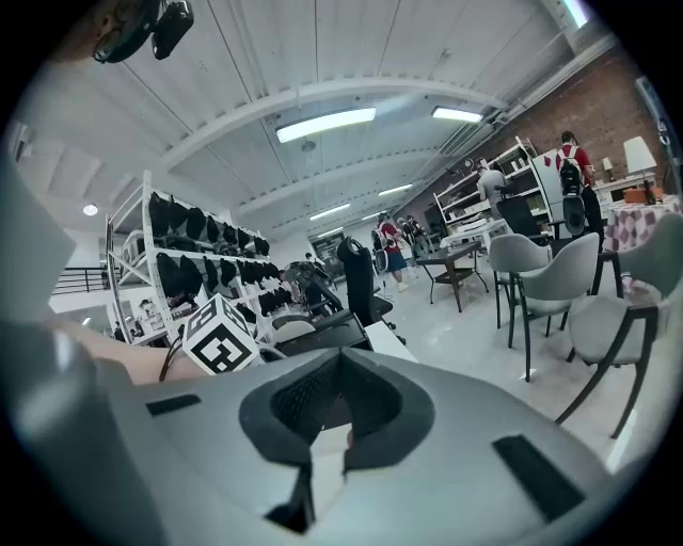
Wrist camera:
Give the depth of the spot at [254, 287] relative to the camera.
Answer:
I'd say 1.816 meters.
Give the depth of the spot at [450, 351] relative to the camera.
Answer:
I'd say 1.107 meters.
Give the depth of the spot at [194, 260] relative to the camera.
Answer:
I'd say 0.893 meters.
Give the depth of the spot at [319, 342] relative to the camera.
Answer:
I'd say 0.355 meters.
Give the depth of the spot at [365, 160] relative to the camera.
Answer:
I'd say 3.012 meters.
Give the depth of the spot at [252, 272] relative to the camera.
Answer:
I'd say 1.636 meters.
